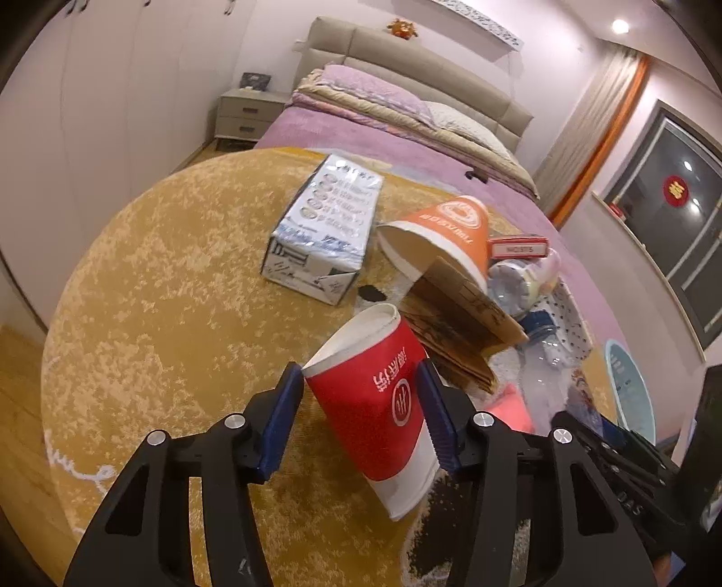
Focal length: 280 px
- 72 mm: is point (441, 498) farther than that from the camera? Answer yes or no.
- Yes
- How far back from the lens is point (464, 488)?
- The range from the camera to point (464, 488) is 131 mm.
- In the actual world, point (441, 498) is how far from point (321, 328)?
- distance from point (441, 498) to point (321, 328) is roughly 126 mm
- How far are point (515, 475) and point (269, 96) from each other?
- In the real scene, point (515, 475) and point (269, 96) are separated by 2150 mm, point to point.
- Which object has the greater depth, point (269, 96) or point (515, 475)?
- When point (269, 96) and point (515, 475) are compared by camera distance, the farther is point (269, 96).
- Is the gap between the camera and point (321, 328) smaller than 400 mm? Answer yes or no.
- Yes
